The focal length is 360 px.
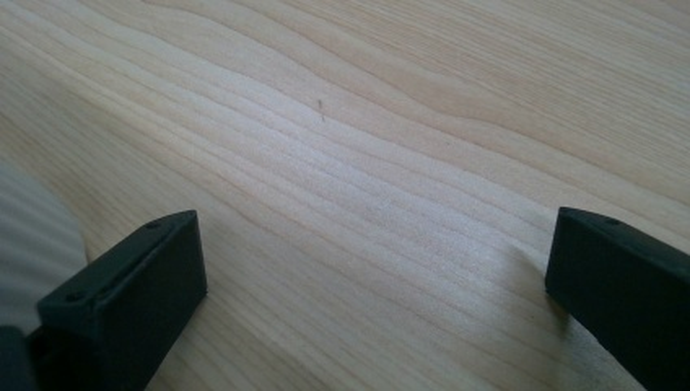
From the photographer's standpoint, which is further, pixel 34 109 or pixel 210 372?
pixel 34 109

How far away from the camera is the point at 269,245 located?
116 mm

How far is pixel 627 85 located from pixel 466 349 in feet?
0.406

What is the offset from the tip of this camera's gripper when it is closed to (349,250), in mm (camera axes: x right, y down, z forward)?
(-7, 11, 3)

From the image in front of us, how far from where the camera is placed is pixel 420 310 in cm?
10.8

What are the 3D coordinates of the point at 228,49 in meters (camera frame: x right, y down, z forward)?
(-0.048, -0.060, 0.147)

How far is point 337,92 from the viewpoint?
0.139 metres

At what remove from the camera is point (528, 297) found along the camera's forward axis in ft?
0.358

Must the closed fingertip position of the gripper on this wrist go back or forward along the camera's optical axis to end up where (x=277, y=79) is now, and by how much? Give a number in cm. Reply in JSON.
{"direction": "forward", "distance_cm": 2.9}

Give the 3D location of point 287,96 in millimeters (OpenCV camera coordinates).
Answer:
(-22, -38, 139)

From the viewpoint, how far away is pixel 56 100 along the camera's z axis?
137 millimetres

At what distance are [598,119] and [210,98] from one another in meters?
0.149

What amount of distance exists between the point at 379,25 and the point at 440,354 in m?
0.131

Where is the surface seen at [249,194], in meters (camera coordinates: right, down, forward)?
(-0.033, 0.000, 0.123)

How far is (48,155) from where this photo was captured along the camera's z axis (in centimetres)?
12.7

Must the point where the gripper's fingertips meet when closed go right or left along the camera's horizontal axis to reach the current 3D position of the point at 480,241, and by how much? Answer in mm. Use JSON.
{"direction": "right", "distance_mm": 36}

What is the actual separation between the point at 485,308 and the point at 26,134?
0.173m

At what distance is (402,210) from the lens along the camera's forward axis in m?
0.121

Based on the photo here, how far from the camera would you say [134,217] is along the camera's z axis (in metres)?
0.118

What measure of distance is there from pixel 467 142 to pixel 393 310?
67 millimetres

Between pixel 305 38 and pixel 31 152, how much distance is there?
112mm

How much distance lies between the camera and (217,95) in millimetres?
138

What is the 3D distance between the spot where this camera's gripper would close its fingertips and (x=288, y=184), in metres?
0.032

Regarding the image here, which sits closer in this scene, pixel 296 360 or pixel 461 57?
pixel 296 360

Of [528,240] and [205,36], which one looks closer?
[528,240]
